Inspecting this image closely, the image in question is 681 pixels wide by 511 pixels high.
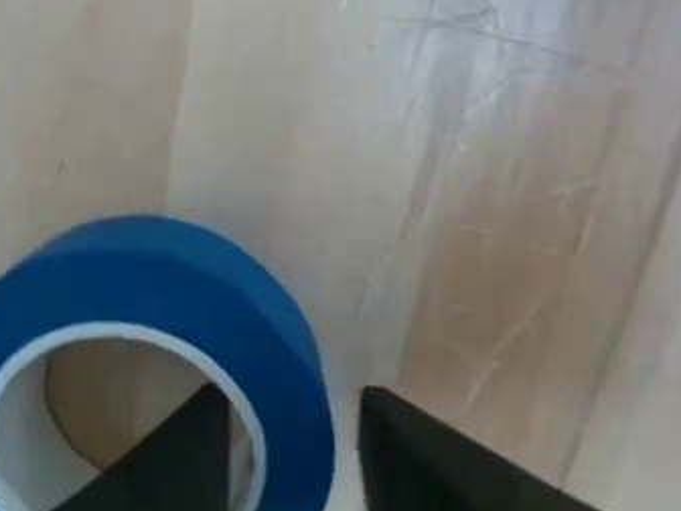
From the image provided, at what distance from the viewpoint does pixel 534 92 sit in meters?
0.107

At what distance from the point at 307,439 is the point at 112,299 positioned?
0.105 ft

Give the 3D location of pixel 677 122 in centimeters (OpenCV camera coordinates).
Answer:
(5.0, -2.0, 11.1)

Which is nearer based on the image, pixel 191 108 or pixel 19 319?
pixel 19 319

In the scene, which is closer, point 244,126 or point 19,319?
point 19,319

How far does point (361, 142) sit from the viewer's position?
0.106m

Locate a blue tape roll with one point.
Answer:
(124, 388)

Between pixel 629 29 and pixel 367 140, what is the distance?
4.1 centimetres

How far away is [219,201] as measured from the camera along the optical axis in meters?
0.106

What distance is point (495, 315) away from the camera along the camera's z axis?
115 millimetres

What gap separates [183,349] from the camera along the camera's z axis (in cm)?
8.2

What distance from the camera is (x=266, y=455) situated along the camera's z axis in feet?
0.290

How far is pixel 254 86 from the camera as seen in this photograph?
0.103 m

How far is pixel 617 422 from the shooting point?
122 mm

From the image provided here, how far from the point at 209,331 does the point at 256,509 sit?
0.027 metres

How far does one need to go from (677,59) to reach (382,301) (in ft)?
0.185

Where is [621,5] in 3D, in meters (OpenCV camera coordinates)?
(0.040, -0.036, 0.106)

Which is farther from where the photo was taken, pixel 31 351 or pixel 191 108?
pixel 191 108
